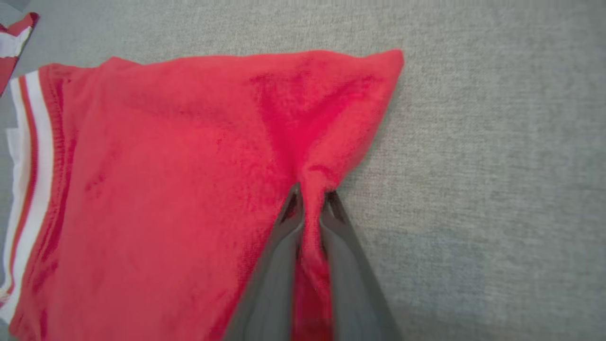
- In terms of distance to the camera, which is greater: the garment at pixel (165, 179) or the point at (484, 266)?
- the garment at pixel (165, 179)
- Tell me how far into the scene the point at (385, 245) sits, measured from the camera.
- ~0.094 metres
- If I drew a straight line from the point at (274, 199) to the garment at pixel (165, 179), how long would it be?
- ~0.053 metres
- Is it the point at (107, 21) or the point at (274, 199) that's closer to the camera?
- the point at (274, 199)
